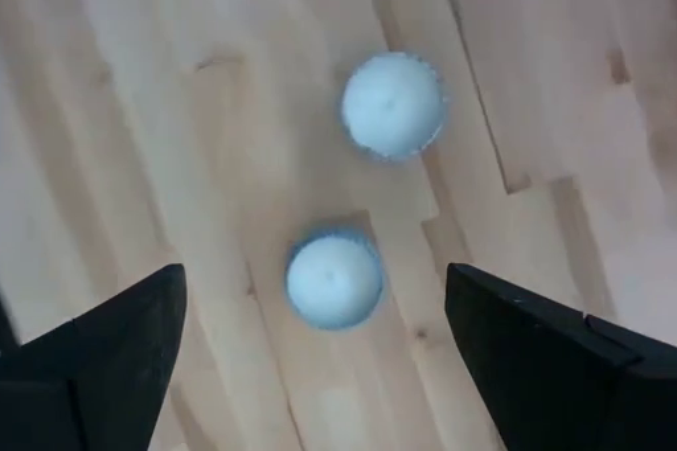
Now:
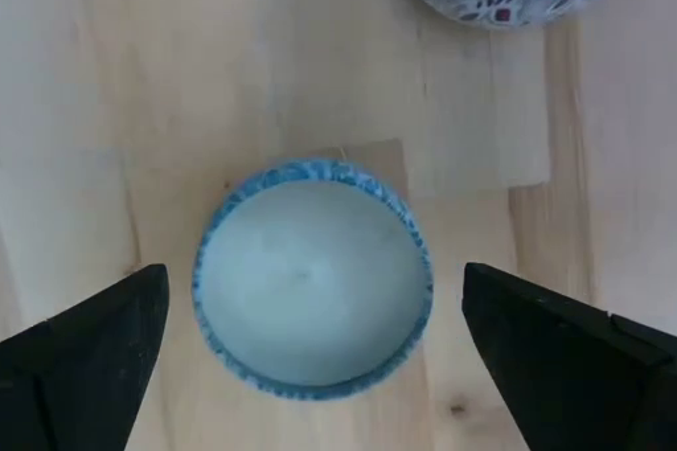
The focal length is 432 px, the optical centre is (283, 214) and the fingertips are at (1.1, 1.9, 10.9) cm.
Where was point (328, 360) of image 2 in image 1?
[345, 312]
